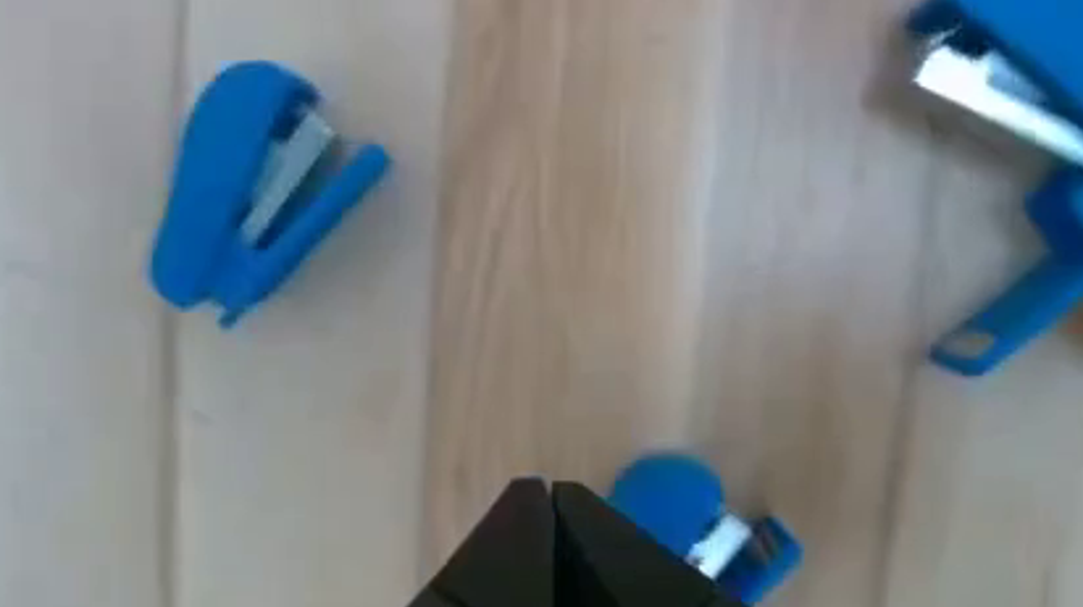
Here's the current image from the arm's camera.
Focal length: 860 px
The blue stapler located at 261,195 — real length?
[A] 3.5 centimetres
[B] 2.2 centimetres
A
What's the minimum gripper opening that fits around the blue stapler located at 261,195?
2.5 centimetres
